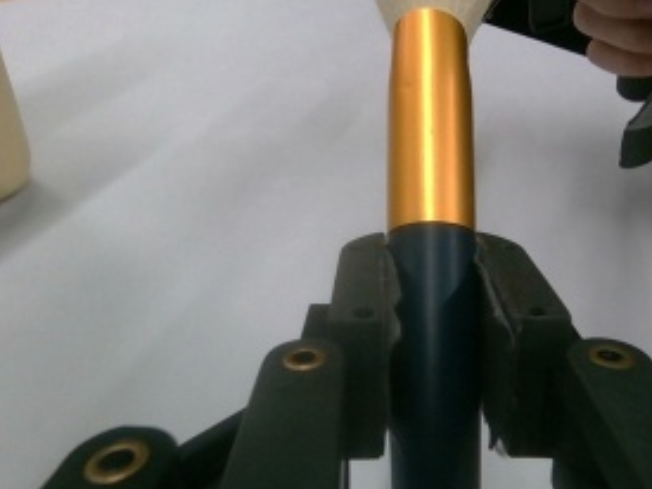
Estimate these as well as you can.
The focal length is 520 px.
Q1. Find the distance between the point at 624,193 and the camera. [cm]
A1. 31.8

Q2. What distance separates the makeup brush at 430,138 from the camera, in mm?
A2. 84

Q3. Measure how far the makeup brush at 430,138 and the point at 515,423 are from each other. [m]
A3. 0.046

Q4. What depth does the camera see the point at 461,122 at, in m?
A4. 0.086

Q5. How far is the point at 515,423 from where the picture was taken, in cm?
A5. 6.9

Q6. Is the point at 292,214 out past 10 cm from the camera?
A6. yes

